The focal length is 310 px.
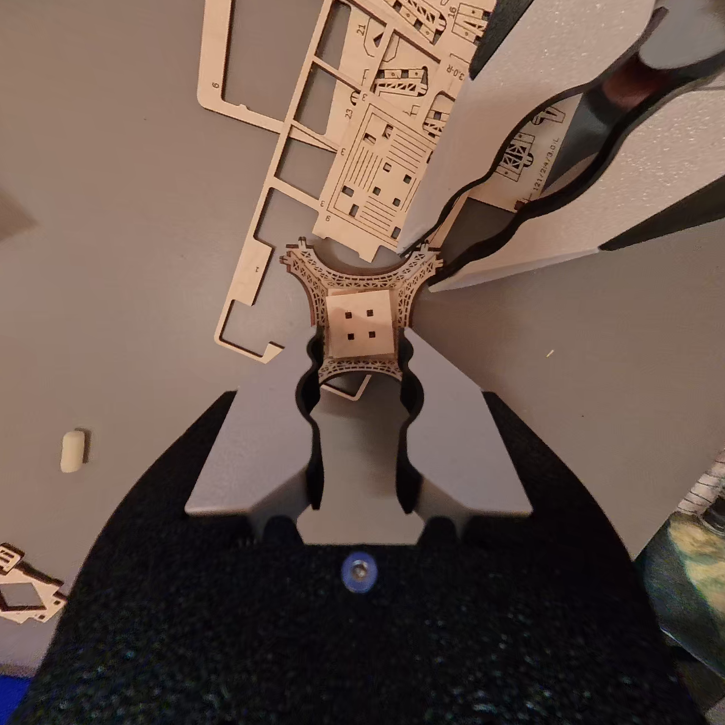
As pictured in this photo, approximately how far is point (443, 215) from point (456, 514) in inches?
4.18

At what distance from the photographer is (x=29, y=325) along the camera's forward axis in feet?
0.547

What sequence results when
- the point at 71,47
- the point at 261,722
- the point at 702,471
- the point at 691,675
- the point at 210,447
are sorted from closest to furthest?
the point at 261,722
the point at 210,447
the point at 71,47
the point at 702,471
the point at 691,675

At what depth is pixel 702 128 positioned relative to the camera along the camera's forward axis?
7.6 centimetres

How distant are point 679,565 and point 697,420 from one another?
124mm

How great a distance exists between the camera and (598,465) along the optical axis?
0.211m

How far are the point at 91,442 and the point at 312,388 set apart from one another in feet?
0.598

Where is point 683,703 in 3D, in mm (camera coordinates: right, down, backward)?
(43, 46, -41)

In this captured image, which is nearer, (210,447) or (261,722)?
(261,722)

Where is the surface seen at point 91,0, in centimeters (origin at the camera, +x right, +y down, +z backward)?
(-11.1, -14.8, -12.5)

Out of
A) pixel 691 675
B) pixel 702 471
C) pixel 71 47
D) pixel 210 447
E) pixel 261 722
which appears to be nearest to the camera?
pixel 261 722

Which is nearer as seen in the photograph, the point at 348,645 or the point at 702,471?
the point at 348,645

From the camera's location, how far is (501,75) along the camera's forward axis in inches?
3.36

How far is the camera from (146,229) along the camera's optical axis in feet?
0.504

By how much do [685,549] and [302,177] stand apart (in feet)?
1.204

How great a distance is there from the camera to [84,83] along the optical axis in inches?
5.25

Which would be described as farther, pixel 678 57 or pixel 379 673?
pixel 678 57

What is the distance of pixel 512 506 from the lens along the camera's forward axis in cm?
6.4

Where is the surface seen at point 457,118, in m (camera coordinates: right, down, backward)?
(0.030, -0.077, -0.096)

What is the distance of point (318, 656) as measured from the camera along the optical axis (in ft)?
0.136

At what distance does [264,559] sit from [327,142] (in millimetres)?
162

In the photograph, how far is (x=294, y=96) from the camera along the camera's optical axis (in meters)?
0.133

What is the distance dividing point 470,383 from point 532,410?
4.90 inches
